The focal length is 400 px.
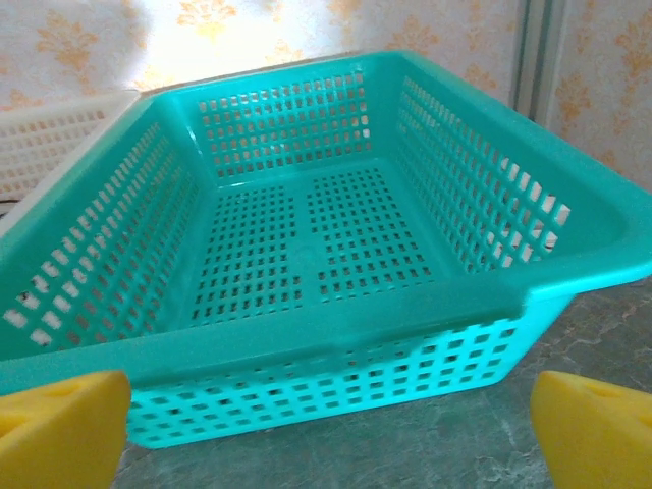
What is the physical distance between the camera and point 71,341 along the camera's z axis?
18.6 centimetres

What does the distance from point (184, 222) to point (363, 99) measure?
21.3 centimetres

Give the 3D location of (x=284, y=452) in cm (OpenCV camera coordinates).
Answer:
(-2.2, 10.2, 19.0)

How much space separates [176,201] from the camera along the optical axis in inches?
13.60

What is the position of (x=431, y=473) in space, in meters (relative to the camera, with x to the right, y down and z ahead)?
(0.045, 0.102, 0.174)

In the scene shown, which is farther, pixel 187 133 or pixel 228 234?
pixel 187 133

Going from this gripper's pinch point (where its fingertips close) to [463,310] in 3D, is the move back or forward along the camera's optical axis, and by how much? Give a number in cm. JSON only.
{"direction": "forward", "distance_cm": 2.0}

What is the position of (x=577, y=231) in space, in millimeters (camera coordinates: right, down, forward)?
(97, -4, 156)

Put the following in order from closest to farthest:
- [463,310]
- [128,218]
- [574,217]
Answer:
[463,310]
[574,217]
[128,218]

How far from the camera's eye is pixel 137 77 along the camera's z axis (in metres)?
0.426

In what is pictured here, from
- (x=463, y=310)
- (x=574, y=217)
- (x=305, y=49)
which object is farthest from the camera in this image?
(x=305, y=49)

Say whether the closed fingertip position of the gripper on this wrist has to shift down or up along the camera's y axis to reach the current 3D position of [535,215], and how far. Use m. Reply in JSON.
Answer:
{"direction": "up", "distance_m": 0.047}

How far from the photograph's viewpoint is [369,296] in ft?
0.397

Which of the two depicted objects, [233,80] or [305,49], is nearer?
[233,80]

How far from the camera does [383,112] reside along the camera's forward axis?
403mm

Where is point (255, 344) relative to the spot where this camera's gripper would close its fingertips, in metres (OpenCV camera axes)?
(-0.021, -0.006, 0.018)

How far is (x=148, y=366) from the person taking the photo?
11.0 centimetres

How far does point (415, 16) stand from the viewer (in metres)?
0.430

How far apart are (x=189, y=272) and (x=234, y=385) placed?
178mm

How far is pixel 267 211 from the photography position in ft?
1.220

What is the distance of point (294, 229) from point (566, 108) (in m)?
0.340

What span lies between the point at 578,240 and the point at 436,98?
0.177m

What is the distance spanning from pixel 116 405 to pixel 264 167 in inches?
13.75

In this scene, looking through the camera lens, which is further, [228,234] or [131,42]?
[131,42]

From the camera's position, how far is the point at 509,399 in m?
0.195

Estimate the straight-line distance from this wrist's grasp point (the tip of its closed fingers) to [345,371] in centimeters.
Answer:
6.0

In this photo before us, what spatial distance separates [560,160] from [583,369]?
0.110 metres
